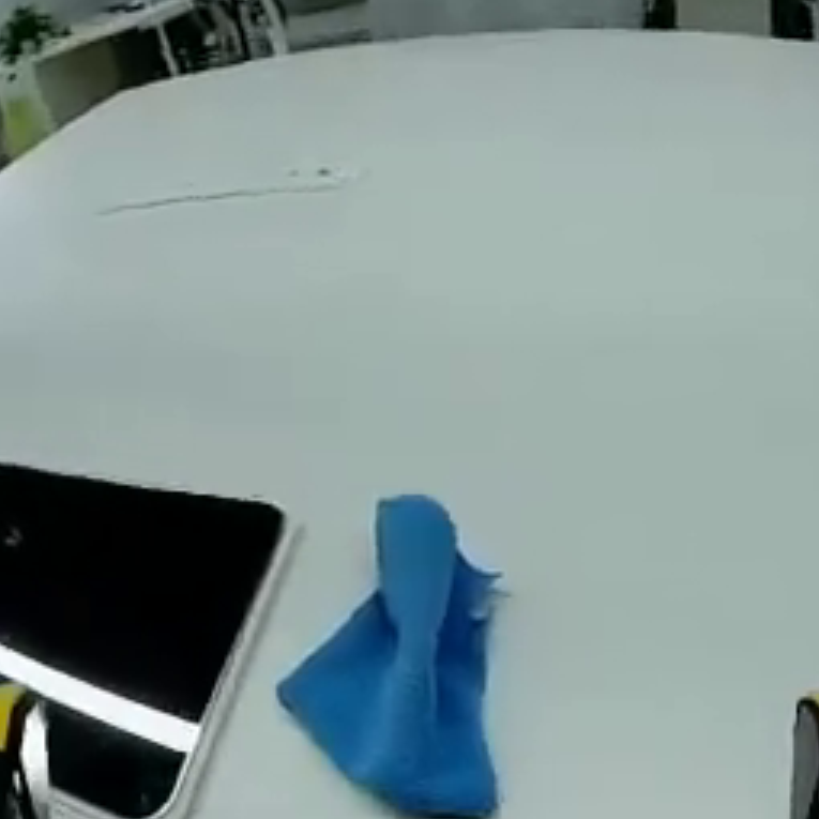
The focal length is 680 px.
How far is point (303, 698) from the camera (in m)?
0.23
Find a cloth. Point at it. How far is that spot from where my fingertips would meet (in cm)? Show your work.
Where the fingertips would meet: at (439, 677), depth ≈ 12.8 cm
Cloth: at (403, 666), depth ≈ 22.0 cm
Forward = object depth - fingertip depth = 22.0 - 12.8 = 9.2 cm
Right of the fingertips ≈ -0.4 cm
Down from the fingertips ≈ 3.5 cm
Total distance = √(forward² + right² + down²) = √(9.2² + (-0.4)² + 3.5²) = 9.9 cm
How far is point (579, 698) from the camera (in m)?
0.22
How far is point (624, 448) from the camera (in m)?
0.30
